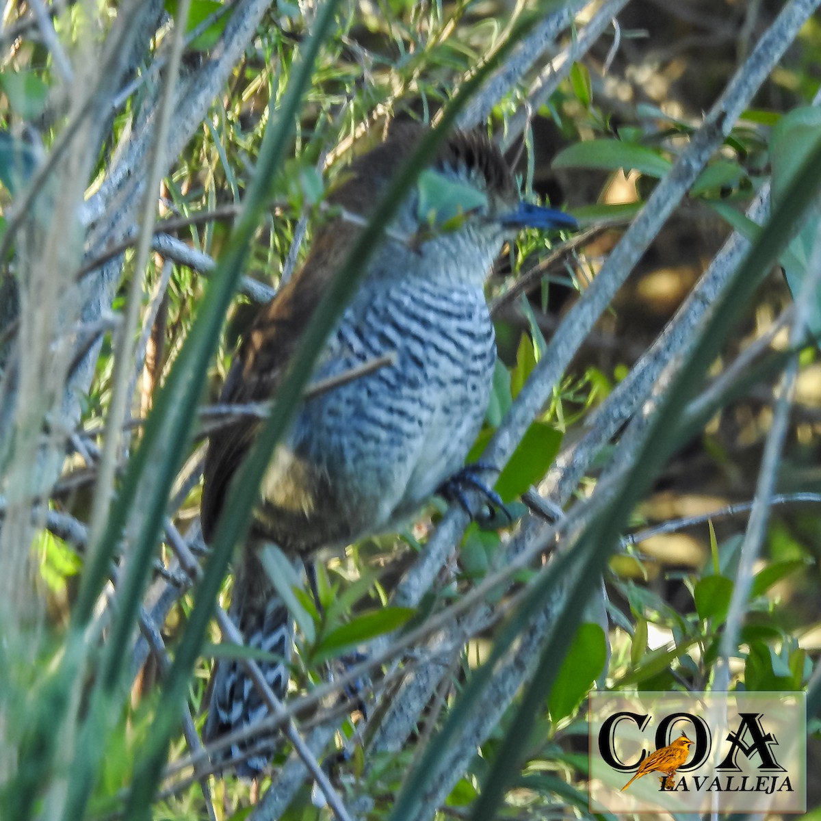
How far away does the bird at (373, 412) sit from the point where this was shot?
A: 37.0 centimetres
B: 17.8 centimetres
A
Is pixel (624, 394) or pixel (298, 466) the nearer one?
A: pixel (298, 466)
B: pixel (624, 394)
B
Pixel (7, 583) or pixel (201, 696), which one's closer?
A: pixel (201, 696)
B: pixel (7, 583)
B
